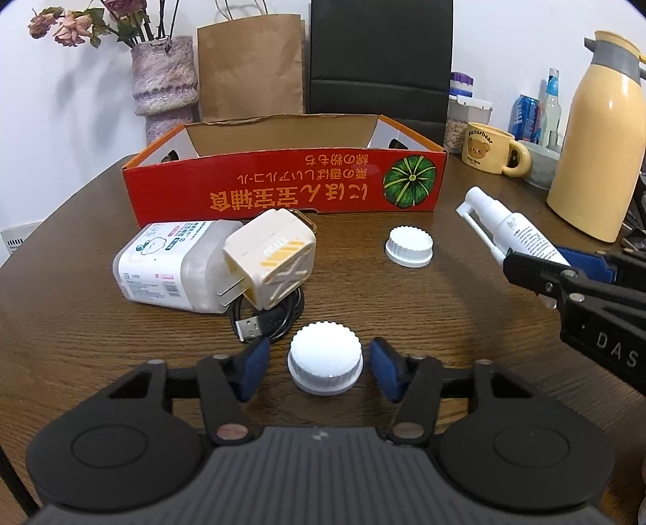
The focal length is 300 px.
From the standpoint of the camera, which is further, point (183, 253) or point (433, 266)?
point (433, 266)

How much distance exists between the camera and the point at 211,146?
0.45 m

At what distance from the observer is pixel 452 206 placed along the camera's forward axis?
337 mm

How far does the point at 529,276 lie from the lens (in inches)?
5.25

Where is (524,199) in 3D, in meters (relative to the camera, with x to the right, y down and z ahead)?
(0.316, -0.110, 0.384)

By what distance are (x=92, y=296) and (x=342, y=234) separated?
0.760 ft

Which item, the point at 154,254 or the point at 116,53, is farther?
the point at 116,53

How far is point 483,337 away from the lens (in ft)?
0.58

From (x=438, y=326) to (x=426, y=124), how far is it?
44.9cm

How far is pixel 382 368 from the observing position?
4.83 inches

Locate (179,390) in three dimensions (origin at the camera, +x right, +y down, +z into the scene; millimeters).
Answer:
(-49, 41, 89)

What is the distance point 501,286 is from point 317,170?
194 millimetres

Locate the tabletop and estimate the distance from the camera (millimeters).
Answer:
[464,323], 189 millimeters

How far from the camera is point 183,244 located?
0.18m

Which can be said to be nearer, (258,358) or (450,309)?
(258,358)

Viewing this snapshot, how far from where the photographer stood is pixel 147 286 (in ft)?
0.56

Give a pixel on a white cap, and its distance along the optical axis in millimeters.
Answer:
(324,358), 148 millimeters

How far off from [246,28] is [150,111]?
0.24 meters

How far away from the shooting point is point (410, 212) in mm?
315
